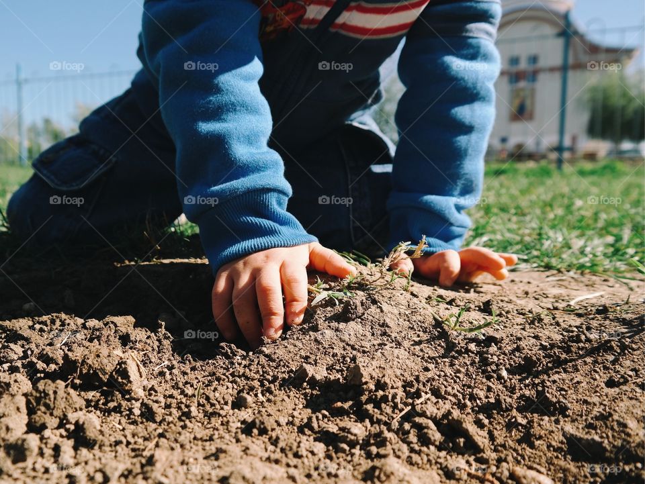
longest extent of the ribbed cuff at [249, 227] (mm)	67
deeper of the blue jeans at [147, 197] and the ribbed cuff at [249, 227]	blue jeans
